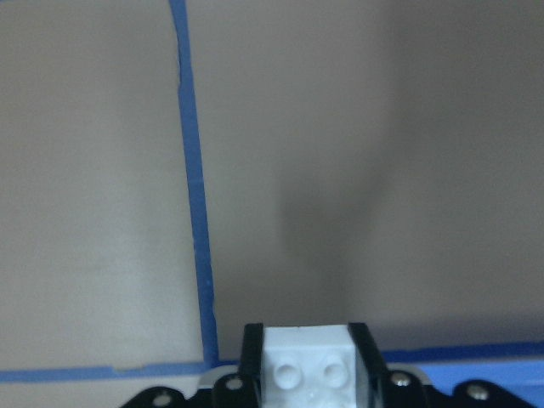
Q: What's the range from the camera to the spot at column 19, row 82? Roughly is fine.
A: 233 mm
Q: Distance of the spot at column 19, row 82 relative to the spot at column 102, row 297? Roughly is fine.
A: 139 mm
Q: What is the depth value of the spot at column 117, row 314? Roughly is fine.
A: 251 mm
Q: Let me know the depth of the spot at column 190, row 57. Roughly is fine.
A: 228 mm
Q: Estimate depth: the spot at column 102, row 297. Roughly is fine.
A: 250 mm
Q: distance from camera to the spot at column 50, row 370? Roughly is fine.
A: 258 mm
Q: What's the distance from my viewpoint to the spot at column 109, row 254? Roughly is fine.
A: 246 mm
